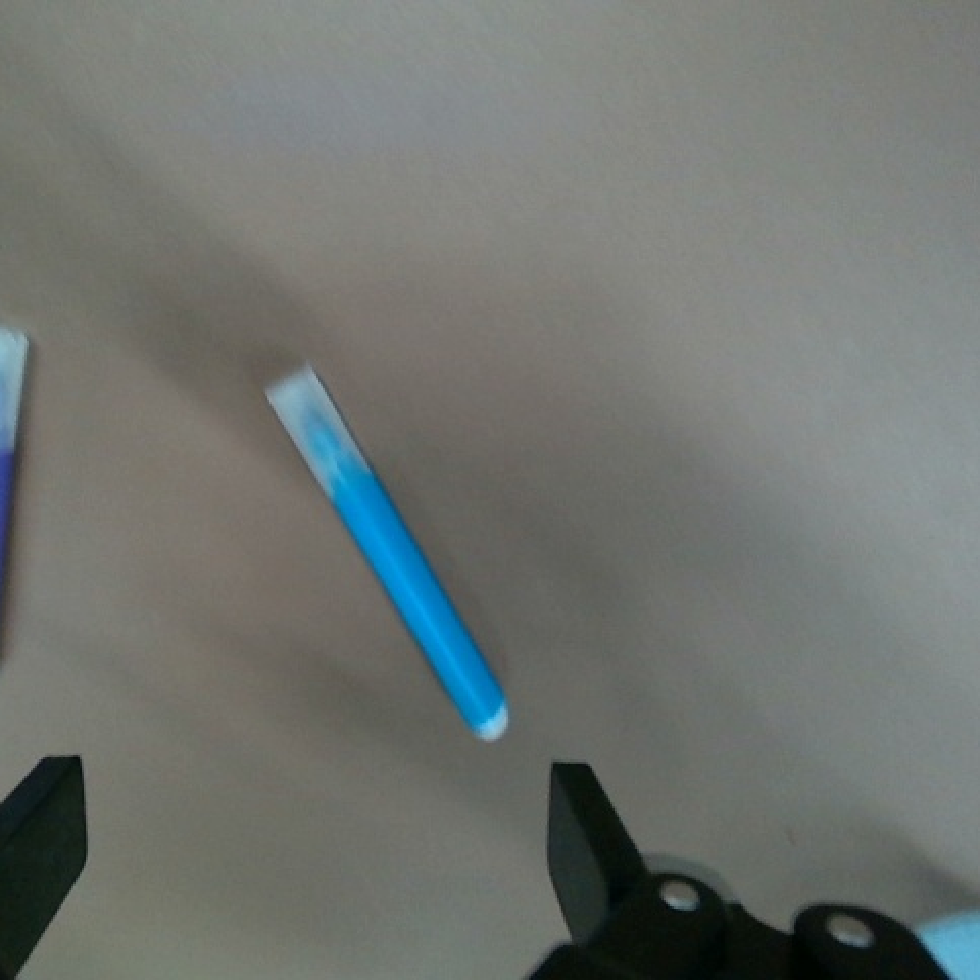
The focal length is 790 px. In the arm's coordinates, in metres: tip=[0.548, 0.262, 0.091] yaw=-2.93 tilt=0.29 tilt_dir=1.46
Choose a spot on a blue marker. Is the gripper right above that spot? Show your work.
Blue marker: pixel (395, 562)
Spot straight below the gripper: (368, 566)
Error right in the picture ≈ 0.009 m
Error up in the picture ≈ 0.006 m
Picture right, in the arm's axes = (cos(yaw), sin(yaw)) = (cos(-2.93), sin(-2.93)) = (-0.978, -0.210)
Picture up, in the arm's axes = (-sin(yaw), cos(yaw)) = (0.210, -0.978)
Move = error right × picture right + error up × picture up = 0.009 × (-0.978, -0.210) + 0.006 × (0.210, -0.978) = (-0.008, -0.008) m
Target = tip + move = (0.548, 0.262) + (-0.008, -0.008) = (0.540, 0.254) m
Distance to move = √((-0.008)² + (-0.008)²) = 0.011 m
Lined up (within 0.02 m)? 0.011 < 0.02, so yes
